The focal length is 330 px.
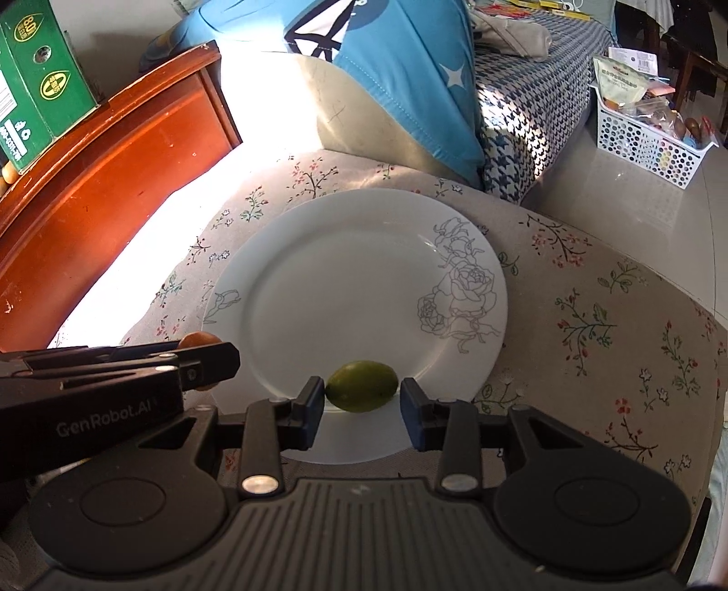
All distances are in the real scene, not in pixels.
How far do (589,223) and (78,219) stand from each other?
94.7cm

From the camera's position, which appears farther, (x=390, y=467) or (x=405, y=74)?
(x=405, y=74)

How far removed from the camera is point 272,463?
2.51 inches

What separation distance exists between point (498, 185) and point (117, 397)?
0.356 meters

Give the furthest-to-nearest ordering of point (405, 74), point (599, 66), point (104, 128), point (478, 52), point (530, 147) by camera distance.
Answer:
point (599, 66), point (530, 147), point (478, 52), point (104, 128), point (405, 74)

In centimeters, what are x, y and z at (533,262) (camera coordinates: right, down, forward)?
(11.9, -3.0, 20.8)

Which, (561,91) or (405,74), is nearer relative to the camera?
(405,74)

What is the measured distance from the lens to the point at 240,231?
0.297 m

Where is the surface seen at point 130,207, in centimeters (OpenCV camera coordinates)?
(-28.0, -12.1, 33.5)

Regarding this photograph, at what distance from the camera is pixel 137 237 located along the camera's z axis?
0.348 m

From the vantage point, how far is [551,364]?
0.171 m

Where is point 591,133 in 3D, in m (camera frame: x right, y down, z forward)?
(0.763, -0.564, 0.807)

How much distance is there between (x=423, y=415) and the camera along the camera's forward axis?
0.322 feet

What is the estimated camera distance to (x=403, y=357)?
190mm

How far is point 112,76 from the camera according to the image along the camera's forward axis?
43.9 centimetres

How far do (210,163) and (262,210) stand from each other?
175 mm

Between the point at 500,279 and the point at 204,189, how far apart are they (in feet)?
1.131

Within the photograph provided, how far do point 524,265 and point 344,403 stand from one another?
0.152 meters

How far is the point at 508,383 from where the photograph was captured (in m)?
0.171

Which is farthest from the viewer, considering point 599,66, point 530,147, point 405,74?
point 599,66

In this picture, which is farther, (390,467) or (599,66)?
(599,66)

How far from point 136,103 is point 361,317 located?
0.343m

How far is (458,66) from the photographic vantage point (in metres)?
0.199
